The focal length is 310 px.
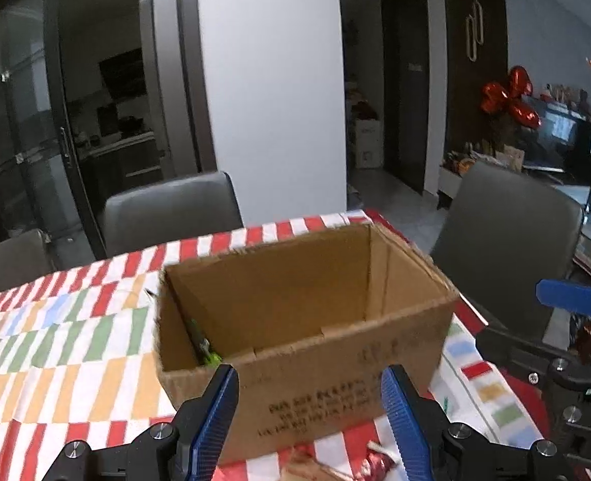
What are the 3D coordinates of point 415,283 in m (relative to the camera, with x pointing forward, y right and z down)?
(0.280, 0.114, 0.039)

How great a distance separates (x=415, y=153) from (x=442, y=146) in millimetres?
567

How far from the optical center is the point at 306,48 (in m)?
1.18

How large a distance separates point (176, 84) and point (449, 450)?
61.52 inches

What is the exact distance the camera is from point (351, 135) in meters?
3.53

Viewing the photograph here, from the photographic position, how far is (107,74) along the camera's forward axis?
8.788 feet

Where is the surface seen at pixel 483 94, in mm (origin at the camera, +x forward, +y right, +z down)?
(2040, 1491, -1274)

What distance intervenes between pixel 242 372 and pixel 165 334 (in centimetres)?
8.3

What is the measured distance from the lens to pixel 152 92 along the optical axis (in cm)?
135.5

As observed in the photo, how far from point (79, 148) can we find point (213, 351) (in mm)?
3795

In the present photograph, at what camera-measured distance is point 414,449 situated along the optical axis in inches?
2.76

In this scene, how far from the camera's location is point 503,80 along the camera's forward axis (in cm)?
198.1

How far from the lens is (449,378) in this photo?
307mm

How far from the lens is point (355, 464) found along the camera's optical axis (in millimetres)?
234

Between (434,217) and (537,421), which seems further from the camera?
(434,217)

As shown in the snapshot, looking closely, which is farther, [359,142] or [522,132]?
[359,142]

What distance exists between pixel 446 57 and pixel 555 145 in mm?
1518

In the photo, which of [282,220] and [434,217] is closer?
[282,220]

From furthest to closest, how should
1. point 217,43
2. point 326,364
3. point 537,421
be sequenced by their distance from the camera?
point 217,43, point 537,421, point 326,364

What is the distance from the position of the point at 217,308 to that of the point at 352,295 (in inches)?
6.41

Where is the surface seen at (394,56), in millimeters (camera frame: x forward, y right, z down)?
(2851, 1018, -2041)

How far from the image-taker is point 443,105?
85.15 inches

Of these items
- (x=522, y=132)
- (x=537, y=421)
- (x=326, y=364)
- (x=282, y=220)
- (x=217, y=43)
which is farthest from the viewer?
(x=522, y=132)
